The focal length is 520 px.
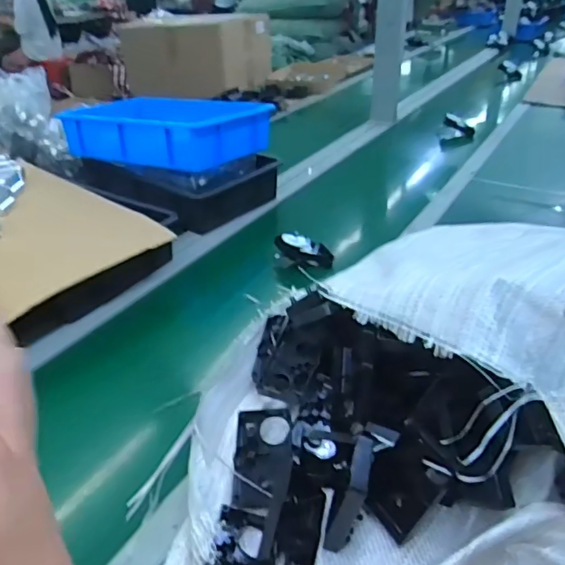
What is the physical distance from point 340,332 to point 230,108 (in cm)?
58.6

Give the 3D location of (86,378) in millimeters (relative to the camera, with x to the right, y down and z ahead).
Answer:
(-328, 160, 856)

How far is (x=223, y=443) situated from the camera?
57.6 centimetres

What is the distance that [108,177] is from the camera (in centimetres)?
118.9

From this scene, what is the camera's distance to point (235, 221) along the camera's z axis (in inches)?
42.91

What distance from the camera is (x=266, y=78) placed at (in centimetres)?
206.5

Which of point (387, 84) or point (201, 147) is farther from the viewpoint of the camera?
point (387, 84)

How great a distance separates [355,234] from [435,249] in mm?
1048

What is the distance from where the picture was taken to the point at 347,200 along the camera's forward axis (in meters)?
1.696

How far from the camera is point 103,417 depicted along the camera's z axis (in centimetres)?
88.5

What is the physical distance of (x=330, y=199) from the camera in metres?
1.664

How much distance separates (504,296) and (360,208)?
1219 millimetres

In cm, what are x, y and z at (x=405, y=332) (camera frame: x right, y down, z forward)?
(13.8, 5.6, 58.4)

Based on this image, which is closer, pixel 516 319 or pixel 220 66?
pixel 516 319

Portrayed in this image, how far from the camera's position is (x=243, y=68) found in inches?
79.40

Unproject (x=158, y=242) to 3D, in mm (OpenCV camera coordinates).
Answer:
(-202, -65, 834)

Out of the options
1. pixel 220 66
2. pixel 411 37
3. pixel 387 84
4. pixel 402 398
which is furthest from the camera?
pixel 411 37

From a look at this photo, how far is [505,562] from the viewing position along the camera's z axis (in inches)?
18.72

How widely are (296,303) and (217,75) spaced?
154.6 cm

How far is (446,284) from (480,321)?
0.197 ft

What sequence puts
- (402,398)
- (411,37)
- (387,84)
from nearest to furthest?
1. (402,398)
2. (387,84)
3. (411,37)

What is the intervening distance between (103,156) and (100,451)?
0.590 metres

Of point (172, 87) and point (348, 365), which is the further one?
point (172, 87)
